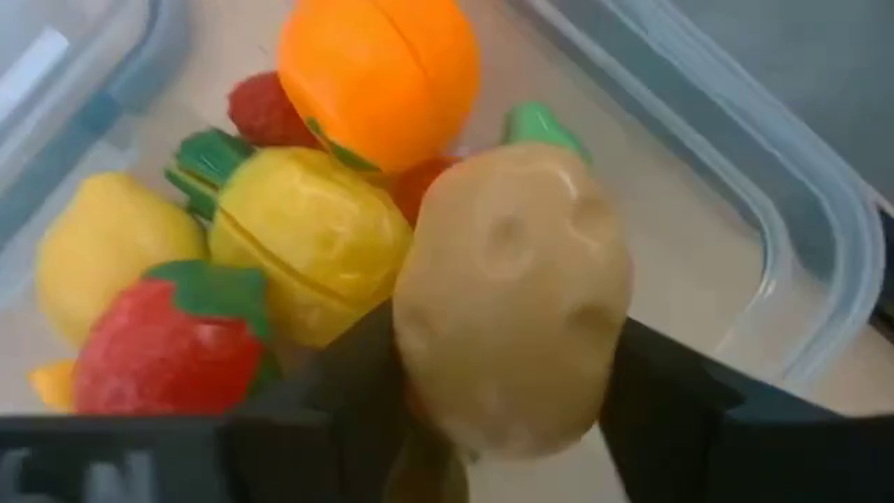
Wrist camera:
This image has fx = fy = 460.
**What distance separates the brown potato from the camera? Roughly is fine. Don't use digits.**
three inches

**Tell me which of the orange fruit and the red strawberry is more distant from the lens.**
the orange fruit

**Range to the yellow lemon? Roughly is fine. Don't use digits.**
four inches

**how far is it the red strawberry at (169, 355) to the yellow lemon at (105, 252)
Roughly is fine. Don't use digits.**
two inches

